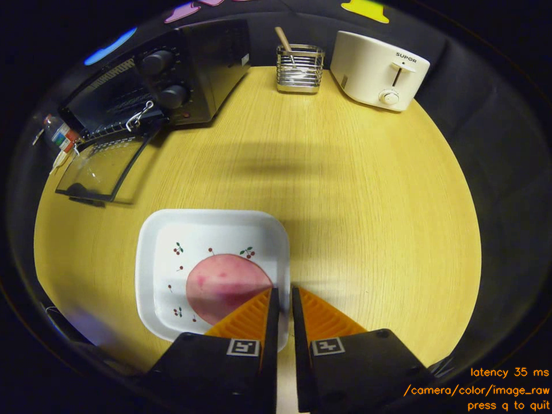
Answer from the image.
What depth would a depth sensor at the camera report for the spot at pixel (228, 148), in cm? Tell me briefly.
The camera is 23.2 cm from the spot at pixel (228, 148).
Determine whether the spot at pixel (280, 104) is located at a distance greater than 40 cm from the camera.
No.
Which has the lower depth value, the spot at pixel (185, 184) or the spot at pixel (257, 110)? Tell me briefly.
The spot at pixel (185, 184), I think.
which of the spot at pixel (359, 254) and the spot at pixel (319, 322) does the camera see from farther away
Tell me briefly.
My answer is the spot at pixel (359, 254).
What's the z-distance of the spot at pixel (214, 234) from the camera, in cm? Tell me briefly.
It's about 18.5 cm away.
